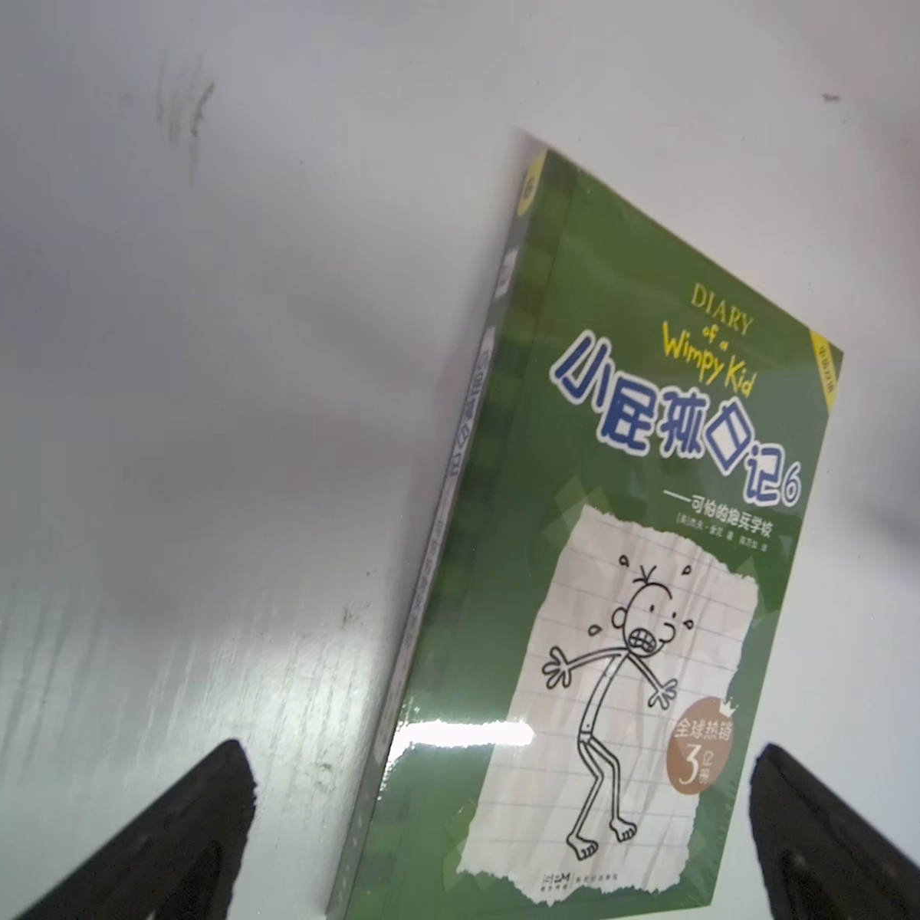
### How far apart sideways are the gripper tips and the green book at <561, 745>, and in what direction (metres)? Use a full sentence.
Measured sideways from the fingers, the position of the green book at <561, 745> is 0.019 m right.

### How far must I push the gripper forward so the fingertips line up with the green book at <561, 745> (metres)? Use a full sentence.
The fingertips would draw level with the green book at <561, 745> after a forward move of 0.048 m.

